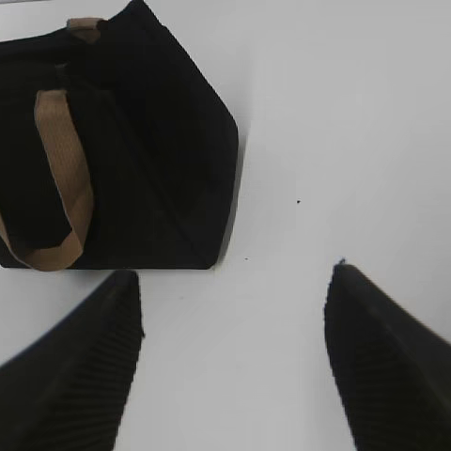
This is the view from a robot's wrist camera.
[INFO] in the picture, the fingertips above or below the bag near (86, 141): below
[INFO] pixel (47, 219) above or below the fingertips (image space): above
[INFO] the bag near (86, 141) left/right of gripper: left
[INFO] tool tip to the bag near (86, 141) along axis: 8.8 in
